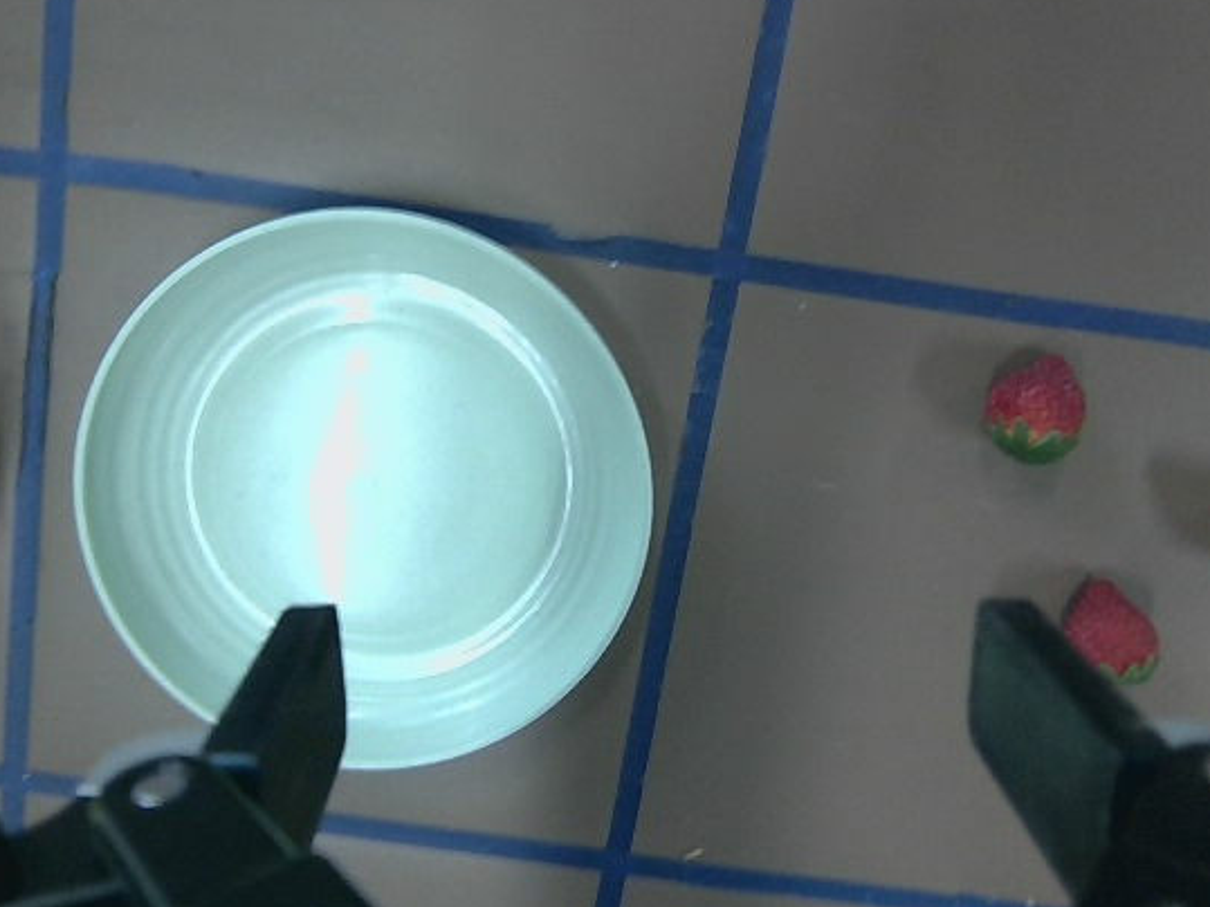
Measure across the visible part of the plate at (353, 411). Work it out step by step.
True size ~ 19.8 cm
Opposite edges: (90, 389), (637, 578)
Size in the image = sqrt((637 - 90)**2 + (578 - 389)**2) = 579 px
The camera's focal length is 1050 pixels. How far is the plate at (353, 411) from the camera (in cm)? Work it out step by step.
Distance from the camera = focal length * true size / size in the image = 1050 * 19.8 / 579 = 35.9 cm
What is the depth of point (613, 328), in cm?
37.4
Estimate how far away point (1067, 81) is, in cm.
35.7
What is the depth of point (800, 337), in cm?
37.5
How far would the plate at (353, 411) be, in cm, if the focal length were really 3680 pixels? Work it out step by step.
Distance from the camera = focal length * true size / size in the image = 3680 * 19.8 / 579 = 125.8 cm
